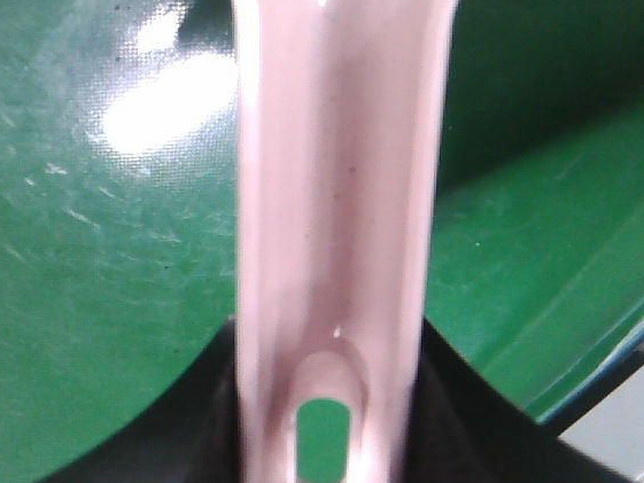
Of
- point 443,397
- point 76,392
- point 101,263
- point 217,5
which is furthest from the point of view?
point 76,392

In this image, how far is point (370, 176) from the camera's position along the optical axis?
0.351 ft

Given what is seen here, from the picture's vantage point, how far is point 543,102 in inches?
5.88

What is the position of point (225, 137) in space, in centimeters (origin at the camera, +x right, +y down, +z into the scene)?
(-2.7, -3.0, 15.9)

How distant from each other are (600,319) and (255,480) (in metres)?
0.137

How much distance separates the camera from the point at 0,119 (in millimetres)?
160

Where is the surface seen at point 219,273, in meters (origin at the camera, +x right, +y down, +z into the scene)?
(-0.033, 0.010, 0.185)

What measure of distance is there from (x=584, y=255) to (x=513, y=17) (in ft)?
0.257

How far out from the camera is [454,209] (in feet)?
0.554

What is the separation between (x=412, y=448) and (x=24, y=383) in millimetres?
195

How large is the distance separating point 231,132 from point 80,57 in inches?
1.71

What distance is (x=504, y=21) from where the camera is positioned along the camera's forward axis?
13.8 cm

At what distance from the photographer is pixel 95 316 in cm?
19.8

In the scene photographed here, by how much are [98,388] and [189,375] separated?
0.480ft

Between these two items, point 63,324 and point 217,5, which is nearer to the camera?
point 217,5

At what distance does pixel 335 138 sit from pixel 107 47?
77 millimetres

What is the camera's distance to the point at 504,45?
141mm

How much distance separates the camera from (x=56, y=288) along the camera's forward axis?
19.2 cm

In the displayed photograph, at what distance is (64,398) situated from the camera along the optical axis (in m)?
0.223

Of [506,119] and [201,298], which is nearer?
[506,119]

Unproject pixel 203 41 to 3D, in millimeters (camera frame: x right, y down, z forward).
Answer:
(-31, -52, 144)

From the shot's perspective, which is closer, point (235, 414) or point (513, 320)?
point (235, 414)

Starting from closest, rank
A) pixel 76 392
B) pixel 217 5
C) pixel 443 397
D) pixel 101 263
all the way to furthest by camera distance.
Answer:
pixel 443 397 < pixel 217 5 < pixel 101 263 < pixel 76 392
